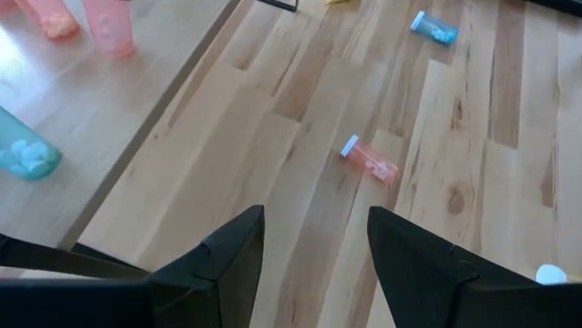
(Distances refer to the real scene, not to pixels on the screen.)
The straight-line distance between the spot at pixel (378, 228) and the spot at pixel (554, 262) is 34.1 centimeters.
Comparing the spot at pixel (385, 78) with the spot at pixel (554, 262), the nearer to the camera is the spot at pixel (554, 262).
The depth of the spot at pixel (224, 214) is 30.7 centimeters.
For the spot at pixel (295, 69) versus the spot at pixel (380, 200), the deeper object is the spot at pixel (295, 69).
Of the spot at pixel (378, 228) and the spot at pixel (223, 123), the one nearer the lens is the spot at pixel (378, 228).
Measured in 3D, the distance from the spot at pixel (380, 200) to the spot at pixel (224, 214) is 16.5 centimeters.
